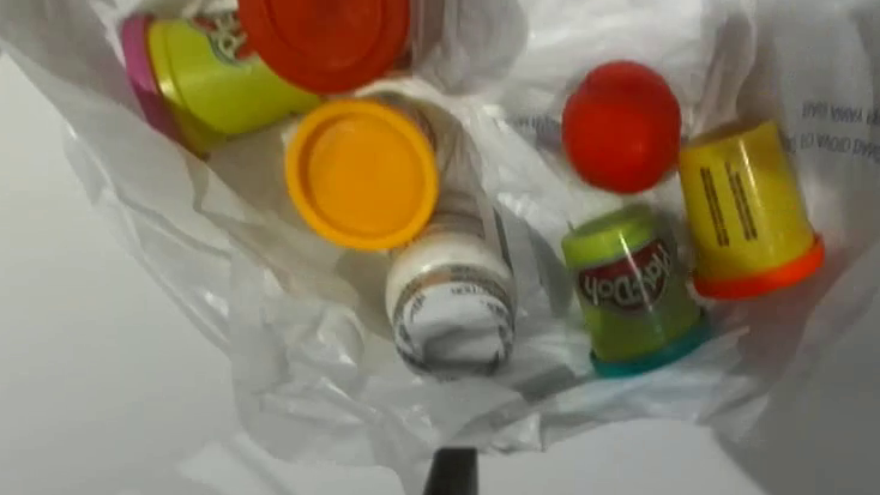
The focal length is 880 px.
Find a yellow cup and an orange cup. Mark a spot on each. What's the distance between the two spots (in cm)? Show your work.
Yellow cup: at (745, 204), depth ≈ 31.8 cm
Orange cup: at (361, 175), depth ≈ 29.9 cm
Gap in the image plane ≈ 13.5 cm
Depth gap = 31.8 - 29.9 = 1.9 cm
Total distance = √(gap in the image plane² + depth gap²) = √(13.5² + 1.9²) = 13.6 cm
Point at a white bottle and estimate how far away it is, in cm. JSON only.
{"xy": [451, 312], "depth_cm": 28.9}
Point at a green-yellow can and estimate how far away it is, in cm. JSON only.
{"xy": [631, 287], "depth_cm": 33.4}
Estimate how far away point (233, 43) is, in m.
0.292
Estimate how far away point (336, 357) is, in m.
0.303
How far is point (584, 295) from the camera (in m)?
0.345
